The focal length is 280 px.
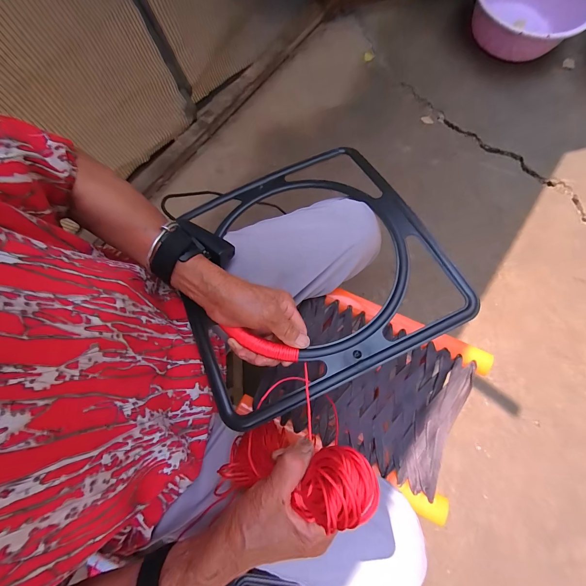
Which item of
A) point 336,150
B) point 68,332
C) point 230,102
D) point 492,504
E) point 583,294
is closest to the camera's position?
point 68,332

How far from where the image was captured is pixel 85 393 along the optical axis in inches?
8.27

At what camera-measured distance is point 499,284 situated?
78.2 centimetres

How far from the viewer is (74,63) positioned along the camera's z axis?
1.635 m

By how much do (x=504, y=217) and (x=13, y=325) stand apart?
3.495ft

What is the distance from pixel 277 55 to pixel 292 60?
59mm

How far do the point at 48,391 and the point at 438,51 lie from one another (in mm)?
1443

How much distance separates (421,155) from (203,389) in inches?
37.01

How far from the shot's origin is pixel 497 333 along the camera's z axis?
2.472 ft

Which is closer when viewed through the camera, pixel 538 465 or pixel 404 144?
pixel 538 465

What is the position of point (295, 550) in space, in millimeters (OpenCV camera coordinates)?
(2, 210, 229)

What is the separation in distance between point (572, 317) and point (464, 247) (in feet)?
1.073

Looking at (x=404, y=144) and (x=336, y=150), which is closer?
(x=336, y=150)

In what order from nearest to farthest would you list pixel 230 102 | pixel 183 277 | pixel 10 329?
pixel 10 329 → pixel 183 277 → pixel 230 102

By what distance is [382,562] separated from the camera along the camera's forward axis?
29.9cm

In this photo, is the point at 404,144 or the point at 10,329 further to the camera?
the point at 404,144

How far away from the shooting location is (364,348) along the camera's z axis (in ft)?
1.030

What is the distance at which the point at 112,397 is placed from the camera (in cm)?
23.0

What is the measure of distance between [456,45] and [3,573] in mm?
1538

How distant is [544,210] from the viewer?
2.723 feet

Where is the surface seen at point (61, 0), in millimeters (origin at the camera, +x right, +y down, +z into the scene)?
(-1129, -1424, 1364)

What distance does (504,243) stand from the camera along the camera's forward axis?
0.812m

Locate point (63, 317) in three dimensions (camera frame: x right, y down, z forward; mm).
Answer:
(-161, 17, 196)
